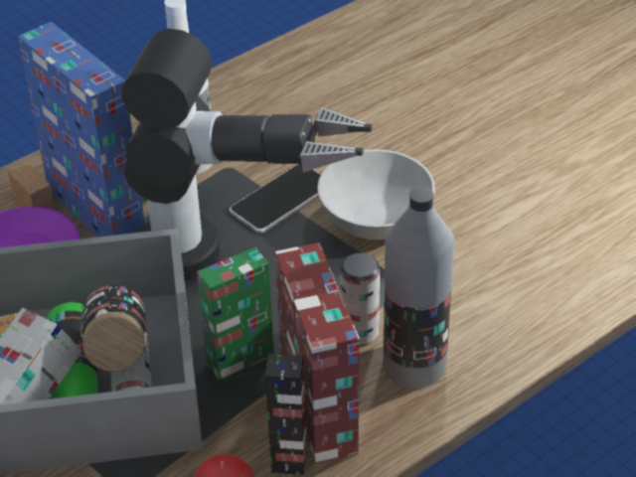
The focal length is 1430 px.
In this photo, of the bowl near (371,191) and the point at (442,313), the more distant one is the bowl near (371,191).
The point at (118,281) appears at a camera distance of 2.0 m.
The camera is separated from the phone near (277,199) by 2.2 m.
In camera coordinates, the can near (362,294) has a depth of 1.9 m.
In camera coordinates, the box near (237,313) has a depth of 1.9 m.
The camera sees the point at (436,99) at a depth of 2.4 m.
